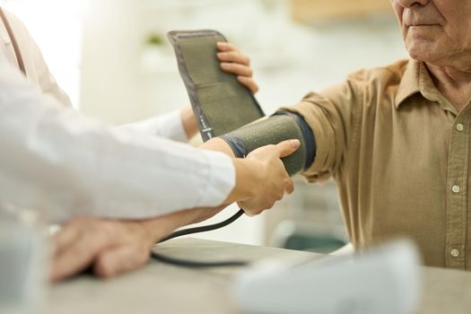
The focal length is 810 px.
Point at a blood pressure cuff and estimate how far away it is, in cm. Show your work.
Position in the image: (212, 84)
Edges: (183, 31), (235, 128)
Size in pixels = √((235 − 183)² + (128 − 31)²) = 110 px
Actual size ≈ 19.2 cm
Distance from the camera = focal length × actual size / size in pixels = 810 × 19.2 / 110 = 141.4 cm
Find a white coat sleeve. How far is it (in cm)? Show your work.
Position in the image: (161, 126)
Edges: (118, 126), (184, 128)
Size in pixels = √((184 − 118)² + (128 − 126)²) = 66 px
Actual size ≈ 12.4 cm
Distance from the camera = focal length × actual size / size in pixels = 810 × 12.4 / 66 = 152.2 cm
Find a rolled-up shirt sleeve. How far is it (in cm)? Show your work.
Position in the image: (332, 125)
Edges: (318, 180), (350, 75)
Size in pixels = √((350 − 318)² + (180 − 75)²) = 110 px
Actual size ≈ 19.4 cm
Distance from the camera = focal length × actual size / size in pixels = 810 × 19.4 / 110 = 142.9 cm
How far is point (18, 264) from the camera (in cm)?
84.9
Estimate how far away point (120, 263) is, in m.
0.966
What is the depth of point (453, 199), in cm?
131.8
